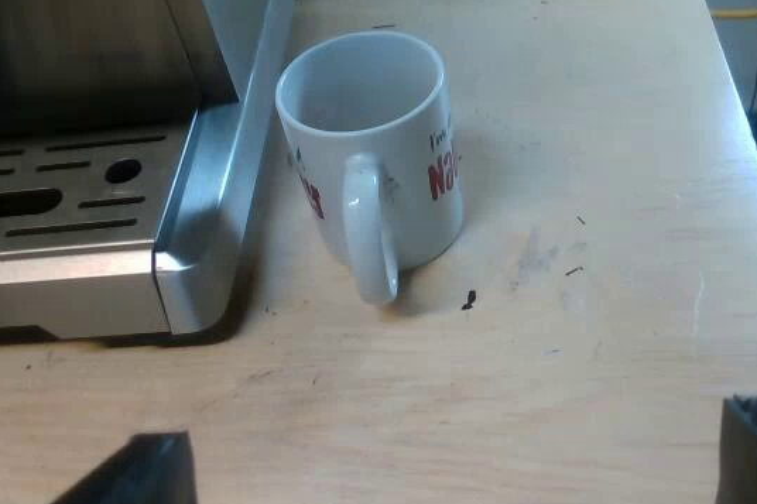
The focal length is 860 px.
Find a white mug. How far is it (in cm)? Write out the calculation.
Position in the image: (363, 99)
Opposite edges: (344, 36), (417, 264)
Span in pixels = √((417 − 344)² + (264 − 36)²) = 239 px
Physical span ≈ 12.1 cm
Depth = focal length × physical span / span in pixels = 860 × 12.1 / 239 = 43.5 cm
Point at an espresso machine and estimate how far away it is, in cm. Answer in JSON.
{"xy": [132, 43], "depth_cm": 45.2}
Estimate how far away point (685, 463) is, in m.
0.362
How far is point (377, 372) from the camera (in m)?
0.413
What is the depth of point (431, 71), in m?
0.421
